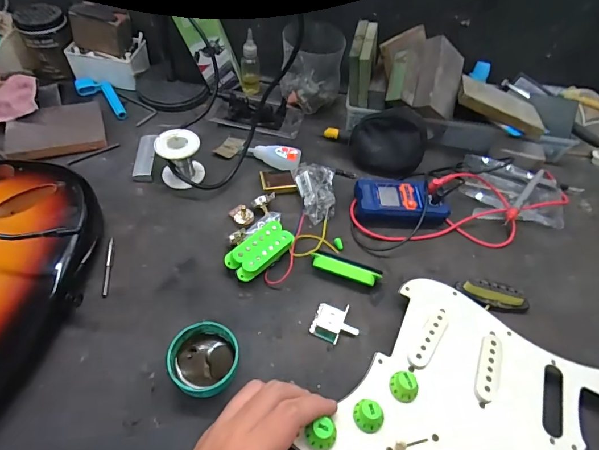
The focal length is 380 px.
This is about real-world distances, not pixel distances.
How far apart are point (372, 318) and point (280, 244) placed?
0.127 meters

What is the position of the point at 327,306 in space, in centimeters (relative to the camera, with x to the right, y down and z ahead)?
(2.9, 8.5, 39.7)

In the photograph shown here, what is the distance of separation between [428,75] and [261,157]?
10.07 inches

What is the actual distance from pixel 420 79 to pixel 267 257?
336mm

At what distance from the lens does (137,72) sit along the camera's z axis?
604 mm

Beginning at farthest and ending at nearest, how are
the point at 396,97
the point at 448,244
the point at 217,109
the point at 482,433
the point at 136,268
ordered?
the point at 217,109
the point at 396,97
the point at 448,244
the point at 136,268
the point at 482,433

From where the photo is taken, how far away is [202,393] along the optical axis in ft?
1.082

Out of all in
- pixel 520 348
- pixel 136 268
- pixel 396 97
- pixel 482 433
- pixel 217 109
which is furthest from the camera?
pixel 217 109

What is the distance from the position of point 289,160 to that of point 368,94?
6.07 inches

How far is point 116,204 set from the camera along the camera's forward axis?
470 mm

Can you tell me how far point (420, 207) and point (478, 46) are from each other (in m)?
0.300

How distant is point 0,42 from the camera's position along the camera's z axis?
57.0 cm

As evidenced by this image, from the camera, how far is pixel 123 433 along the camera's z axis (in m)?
0.324

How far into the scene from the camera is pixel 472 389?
0.340 m

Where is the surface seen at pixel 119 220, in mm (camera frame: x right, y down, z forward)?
(-215, -5, 456)

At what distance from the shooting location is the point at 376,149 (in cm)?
52.5

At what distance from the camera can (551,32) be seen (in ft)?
1.842

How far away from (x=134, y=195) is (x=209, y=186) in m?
0.093

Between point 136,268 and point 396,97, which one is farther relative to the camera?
point 396,97

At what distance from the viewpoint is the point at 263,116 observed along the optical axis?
0.583 m

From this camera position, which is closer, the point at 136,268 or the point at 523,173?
the point at 136,268

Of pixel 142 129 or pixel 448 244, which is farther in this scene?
pixel 142 129

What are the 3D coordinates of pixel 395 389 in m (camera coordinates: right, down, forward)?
(0.082, 0.142, 0.330)
